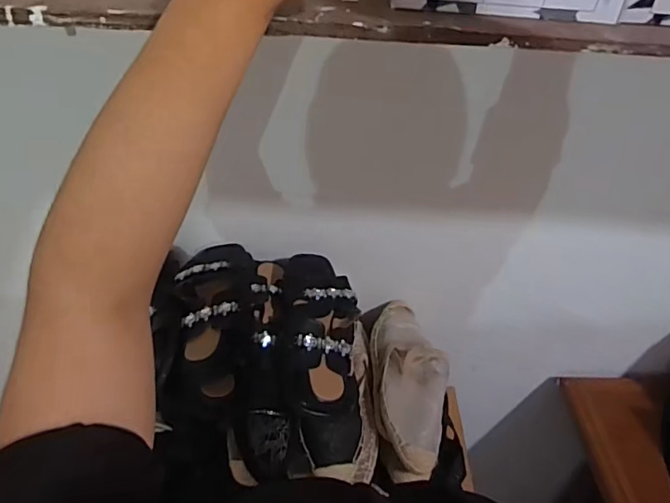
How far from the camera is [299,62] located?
2.101 feet

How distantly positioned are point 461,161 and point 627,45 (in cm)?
42.6

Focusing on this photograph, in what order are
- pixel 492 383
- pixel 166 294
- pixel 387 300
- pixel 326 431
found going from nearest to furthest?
pixel 326 431, pixel 166 294, pixel 387 300, pixel 492 383

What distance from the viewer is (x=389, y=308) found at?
0.879 m

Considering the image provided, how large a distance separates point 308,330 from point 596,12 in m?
0.483

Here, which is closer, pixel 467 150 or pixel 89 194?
pixel 89 194

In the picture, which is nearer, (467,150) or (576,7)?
(576,7)

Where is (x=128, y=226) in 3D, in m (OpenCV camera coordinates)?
(-0.114, -0.014, 0.279)

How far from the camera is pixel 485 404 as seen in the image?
104.3cm

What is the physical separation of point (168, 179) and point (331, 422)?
18.41 inches

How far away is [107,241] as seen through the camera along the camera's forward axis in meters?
0.277

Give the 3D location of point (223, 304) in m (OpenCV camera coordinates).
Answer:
(-0.147, 0.069, 0.671)

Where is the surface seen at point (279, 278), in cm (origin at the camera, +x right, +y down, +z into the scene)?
(-8.7, 4.2, 79.6)

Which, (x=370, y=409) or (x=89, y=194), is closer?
(x=89, y=194)

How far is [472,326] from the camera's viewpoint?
1000 millimetres

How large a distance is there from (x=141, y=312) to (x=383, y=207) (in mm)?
521

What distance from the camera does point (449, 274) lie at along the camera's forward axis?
0.947 meters

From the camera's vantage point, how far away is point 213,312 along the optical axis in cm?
66.6

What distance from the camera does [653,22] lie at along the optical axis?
0.340 m

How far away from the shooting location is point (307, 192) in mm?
753

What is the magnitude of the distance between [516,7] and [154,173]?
0.822ft

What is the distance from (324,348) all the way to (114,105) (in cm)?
46.4

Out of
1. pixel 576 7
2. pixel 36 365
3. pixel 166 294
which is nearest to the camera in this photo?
pixel 36 365
